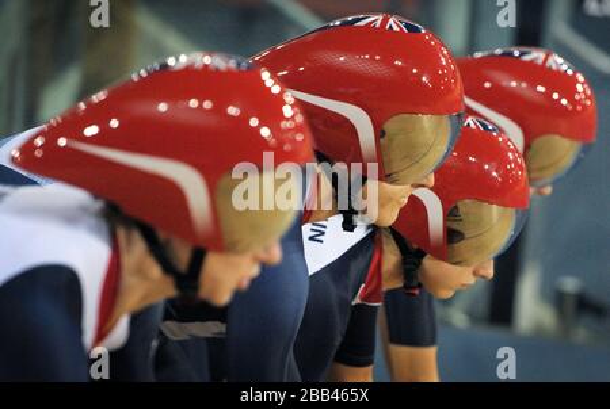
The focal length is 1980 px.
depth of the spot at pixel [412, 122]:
2.67 m.
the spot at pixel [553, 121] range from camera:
3.32 m.
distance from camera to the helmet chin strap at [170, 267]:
2.16 m.
